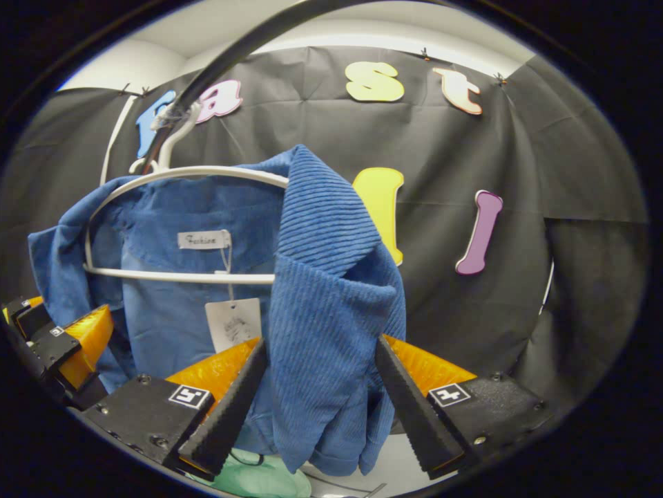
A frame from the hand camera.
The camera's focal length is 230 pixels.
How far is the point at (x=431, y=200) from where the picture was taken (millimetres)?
549 mm.
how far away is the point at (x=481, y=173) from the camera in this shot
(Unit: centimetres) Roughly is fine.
The depth is 53 cm.
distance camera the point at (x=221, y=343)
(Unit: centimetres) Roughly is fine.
The depth is 16 cm.
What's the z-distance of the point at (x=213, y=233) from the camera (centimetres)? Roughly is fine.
About 15 cm from the camera.
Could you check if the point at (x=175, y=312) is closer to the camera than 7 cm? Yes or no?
no
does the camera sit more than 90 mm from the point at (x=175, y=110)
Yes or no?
yes
